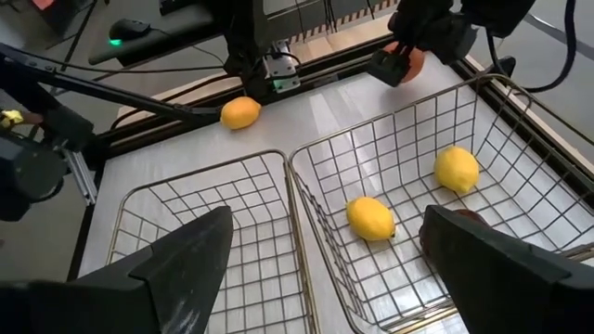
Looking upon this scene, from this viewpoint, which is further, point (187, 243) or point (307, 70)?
point (307, 70)

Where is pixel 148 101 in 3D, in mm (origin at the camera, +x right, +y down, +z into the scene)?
(-292, -131, 568)

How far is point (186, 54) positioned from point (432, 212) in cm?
88.8

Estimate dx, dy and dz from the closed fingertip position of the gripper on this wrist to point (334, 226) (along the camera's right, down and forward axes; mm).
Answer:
(35, 62, 319)

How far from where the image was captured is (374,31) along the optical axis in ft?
2.285

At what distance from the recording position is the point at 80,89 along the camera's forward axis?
0.512m

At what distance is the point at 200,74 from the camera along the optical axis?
74.4 cm

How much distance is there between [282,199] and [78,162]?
415mm

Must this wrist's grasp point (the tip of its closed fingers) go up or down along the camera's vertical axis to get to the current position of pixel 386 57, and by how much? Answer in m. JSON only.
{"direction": "up", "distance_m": 0.180}

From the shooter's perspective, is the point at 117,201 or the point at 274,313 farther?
the point at 117,201

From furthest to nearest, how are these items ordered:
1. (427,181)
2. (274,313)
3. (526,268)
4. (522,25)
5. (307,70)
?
(522,25) > (307,70) > (427,181) > (274,313) > (526,268)

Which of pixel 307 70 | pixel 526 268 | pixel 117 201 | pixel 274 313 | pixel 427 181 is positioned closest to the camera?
pixel 526 268

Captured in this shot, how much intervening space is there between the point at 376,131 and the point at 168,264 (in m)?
0.486

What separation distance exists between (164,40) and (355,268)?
2.582 feet

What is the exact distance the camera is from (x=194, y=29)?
0.826m

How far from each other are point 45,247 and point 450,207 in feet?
2.223

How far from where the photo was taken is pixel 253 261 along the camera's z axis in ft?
1.387

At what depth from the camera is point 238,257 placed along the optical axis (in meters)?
0.433

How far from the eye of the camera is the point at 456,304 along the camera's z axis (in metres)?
0.089

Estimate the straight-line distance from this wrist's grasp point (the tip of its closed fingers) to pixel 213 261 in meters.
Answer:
0.044

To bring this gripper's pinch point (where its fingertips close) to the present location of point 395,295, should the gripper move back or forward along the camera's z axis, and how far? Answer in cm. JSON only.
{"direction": "forward", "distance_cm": 25.0}

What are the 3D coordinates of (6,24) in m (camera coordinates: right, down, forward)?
(-3.541, -1.739, 3.575)

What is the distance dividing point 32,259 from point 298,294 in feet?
1.594

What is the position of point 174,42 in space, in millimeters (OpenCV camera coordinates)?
(-357, -356, 829)

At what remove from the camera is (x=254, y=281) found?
405 millimetres

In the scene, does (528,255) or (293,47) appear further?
(293,47)

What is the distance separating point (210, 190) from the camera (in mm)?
519
